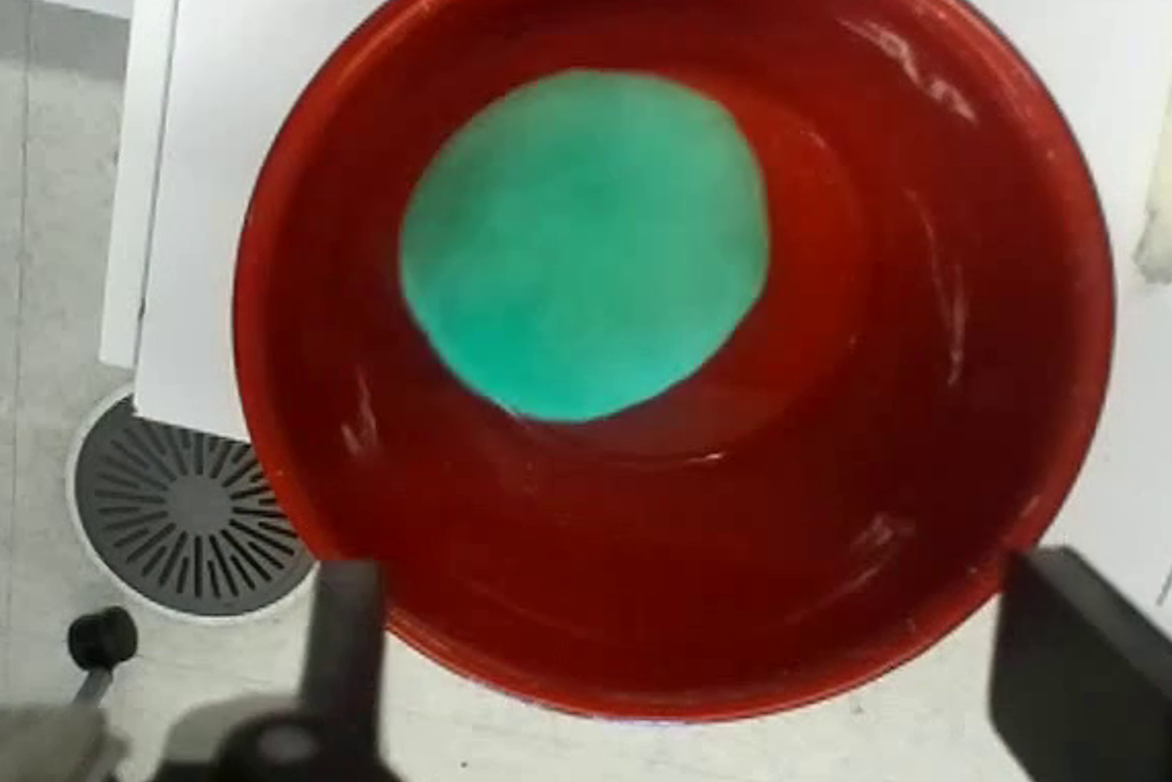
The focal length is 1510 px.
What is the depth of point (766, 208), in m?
0.323
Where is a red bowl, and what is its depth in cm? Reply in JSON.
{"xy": [690, 557], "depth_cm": 33.4}
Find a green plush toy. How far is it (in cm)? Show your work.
Location: (590, 204)
Edge pixels: (428, 337), (747, 146)
Size in the image = sqrt((747 - 428)**2 + (337 - 146)**2) = 372 px
Physical size ~ 8.1 cm
Distance from the camera = focal length * physical size / size in the image = 1510 * 8.1 / 372 = 32.9 cm
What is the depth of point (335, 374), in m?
0.319
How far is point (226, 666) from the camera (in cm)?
138.1
